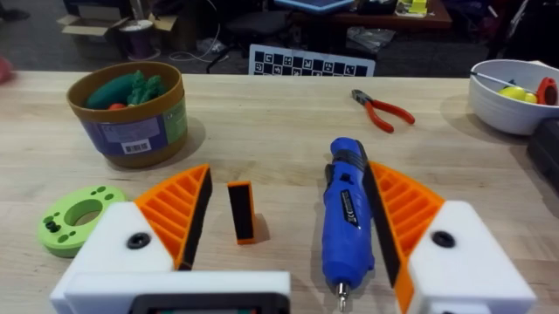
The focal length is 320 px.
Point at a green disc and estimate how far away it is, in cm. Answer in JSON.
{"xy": [71, 218], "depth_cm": 35.2}
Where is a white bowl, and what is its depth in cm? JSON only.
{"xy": [513, 116], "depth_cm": 44.0}
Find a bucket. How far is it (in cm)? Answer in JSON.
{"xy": [136, 133], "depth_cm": 38.8}
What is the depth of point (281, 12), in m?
2.501
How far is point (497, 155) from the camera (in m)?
0.444
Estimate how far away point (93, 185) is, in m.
0.408
